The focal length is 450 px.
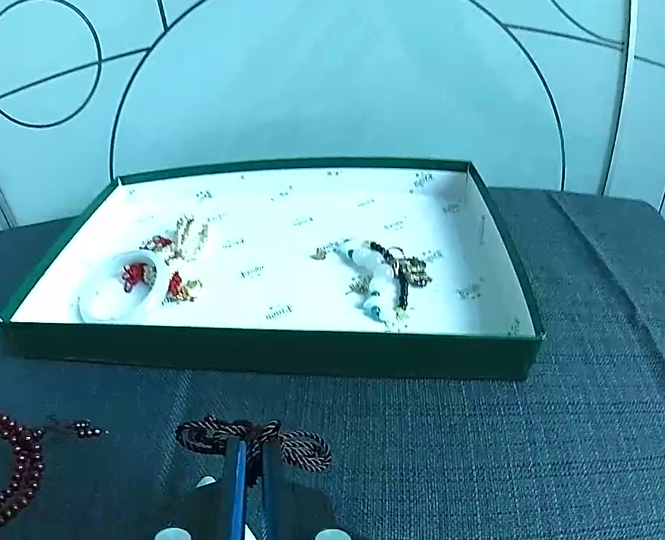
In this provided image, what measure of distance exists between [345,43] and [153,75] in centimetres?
17.8

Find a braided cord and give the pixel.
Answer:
(255, 440)

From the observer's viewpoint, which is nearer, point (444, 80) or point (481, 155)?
point (444, 80)

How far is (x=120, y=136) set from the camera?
409 millimetres

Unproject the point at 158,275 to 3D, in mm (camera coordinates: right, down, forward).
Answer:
(-113, 2, 280)

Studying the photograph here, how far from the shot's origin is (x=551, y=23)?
35.4 centimetres

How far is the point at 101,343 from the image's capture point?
9.14 inches

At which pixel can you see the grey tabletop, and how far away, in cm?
(583,454), 19.0 cm

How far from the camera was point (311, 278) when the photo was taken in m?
0.303

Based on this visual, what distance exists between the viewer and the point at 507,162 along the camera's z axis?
44.4 centimetres

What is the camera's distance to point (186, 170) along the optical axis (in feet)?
1.280

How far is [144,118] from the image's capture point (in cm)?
40.1

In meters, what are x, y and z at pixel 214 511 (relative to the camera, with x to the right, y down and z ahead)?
(-0.022, 0.047, 0.076)

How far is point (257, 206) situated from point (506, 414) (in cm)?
26.5

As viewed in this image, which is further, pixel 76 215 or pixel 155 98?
pixel 76 215

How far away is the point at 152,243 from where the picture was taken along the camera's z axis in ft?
1.091

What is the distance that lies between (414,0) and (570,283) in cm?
26.7

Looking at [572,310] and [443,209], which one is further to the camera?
[443,209]

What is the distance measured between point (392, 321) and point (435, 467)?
0.097 meters
